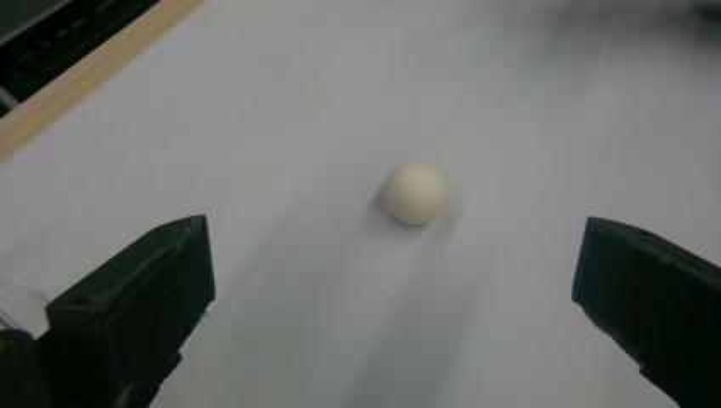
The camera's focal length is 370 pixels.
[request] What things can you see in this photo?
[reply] A cream ball on a white surface, two black gripper fingers, and a strip of light wood-coloured edging.
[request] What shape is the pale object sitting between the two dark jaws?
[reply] Round, like a sphere
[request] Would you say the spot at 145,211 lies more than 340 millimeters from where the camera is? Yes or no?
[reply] no
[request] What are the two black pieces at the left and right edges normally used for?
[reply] Gripping and picking up objects
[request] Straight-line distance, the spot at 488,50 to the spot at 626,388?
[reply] roughly 273 millimeters
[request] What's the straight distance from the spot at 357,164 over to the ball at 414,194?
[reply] roughly 72 millimeters
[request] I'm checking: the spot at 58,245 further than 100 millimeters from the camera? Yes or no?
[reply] yes
